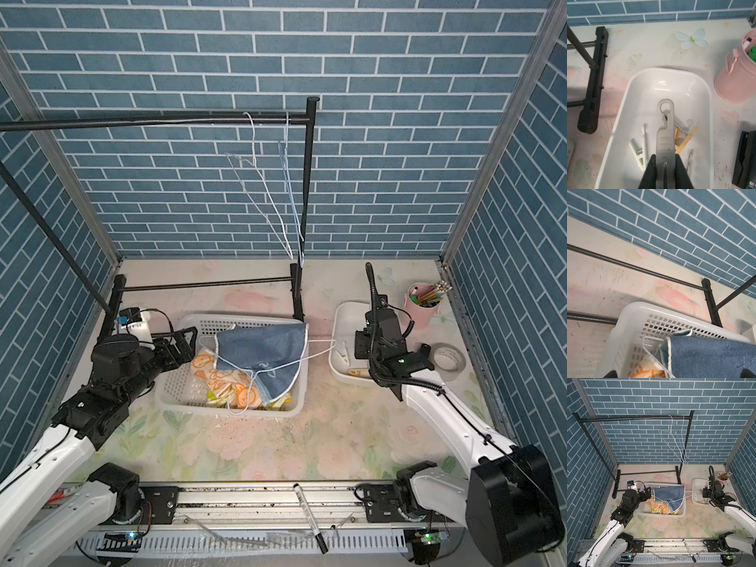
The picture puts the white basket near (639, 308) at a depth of 226 millimeters.
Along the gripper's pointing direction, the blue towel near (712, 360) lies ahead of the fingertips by 115 millimeters.
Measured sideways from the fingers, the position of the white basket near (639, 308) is 72 millimeters left.
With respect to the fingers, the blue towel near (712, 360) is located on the right.
